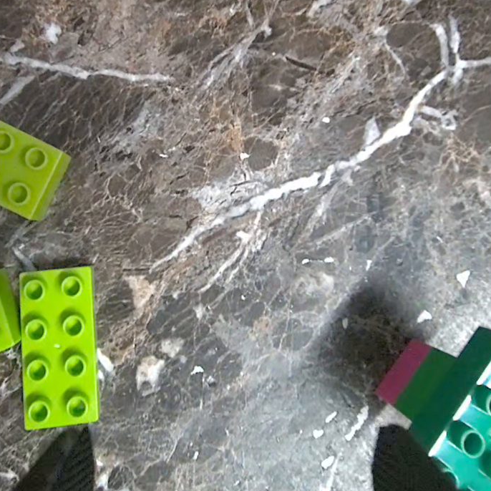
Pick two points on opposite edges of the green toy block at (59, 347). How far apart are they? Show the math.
Physical size ≈ 3.2 cm
Edges: (22, 349), (96, 347)
Apparent size = sqrt((96 - 22)^2 + (349 - 347)^2) = 74 px
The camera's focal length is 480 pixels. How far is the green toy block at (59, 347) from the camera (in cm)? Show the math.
Depth = focal length * physical size / apparent size = 480 * 3.2 / 74 = 20.8 cm
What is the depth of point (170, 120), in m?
0.240
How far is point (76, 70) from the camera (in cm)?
23.8
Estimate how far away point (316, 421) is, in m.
0.231
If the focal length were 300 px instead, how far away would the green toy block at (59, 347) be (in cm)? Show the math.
Depth = focal length * physical size / apparent size = 300 * 3.2 / 74 = 13.0 cm
